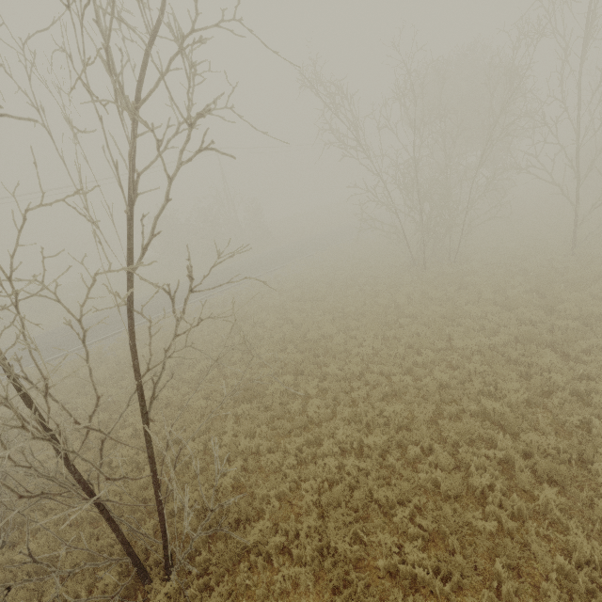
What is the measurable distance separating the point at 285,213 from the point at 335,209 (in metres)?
23.4

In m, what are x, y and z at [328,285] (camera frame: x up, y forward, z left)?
(1.00, 19.47, -1.79)

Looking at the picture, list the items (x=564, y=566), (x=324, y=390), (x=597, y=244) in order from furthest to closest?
(x=597, y=244)
(x=324, y=390)
(x=564, y=566)

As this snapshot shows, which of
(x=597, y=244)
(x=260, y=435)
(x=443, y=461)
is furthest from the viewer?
(x=597, y=244)

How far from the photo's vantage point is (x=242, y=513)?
7.13 metres

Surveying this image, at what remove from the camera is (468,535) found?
5.98m

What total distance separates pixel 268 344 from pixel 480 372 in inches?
347

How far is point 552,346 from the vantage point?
34.3 ft

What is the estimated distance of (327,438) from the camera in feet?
28.7

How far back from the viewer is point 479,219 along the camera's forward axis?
26.4m

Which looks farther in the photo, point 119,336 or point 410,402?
point 119,336

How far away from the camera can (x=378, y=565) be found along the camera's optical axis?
584cm

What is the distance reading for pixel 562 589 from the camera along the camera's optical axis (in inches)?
198

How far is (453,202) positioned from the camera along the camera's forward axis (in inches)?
631

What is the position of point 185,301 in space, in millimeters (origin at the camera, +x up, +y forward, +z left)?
(-8, 5438, 2082)

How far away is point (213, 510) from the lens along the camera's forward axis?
507 centimetres

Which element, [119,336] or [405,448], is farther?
[119,336]

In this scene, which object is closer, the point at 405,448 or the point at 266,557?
the point at 266,557

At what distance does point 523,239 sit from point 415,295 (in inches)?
424

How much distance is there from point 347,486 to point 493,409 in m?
4.58
